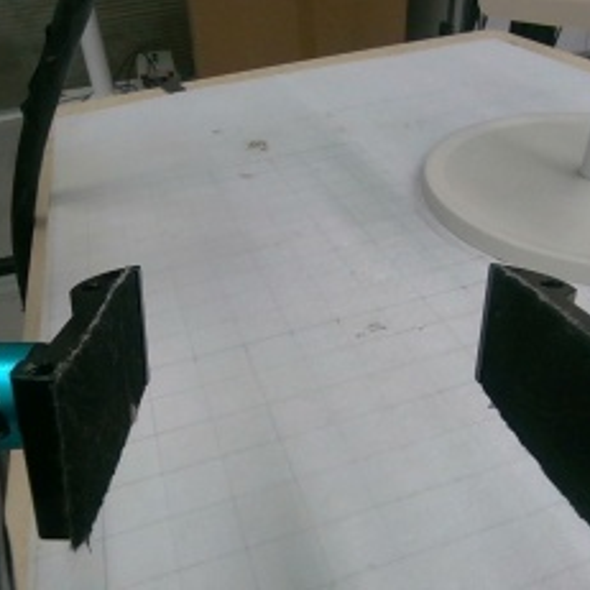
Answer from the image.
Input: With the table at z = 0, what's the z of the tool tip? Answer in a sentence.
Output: The fingertips are 0.111 m off the table.
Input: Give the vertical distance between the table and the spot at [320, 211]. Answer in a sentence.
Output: Measured up from the table, the spot at [320, 211] is at 0.000 m.
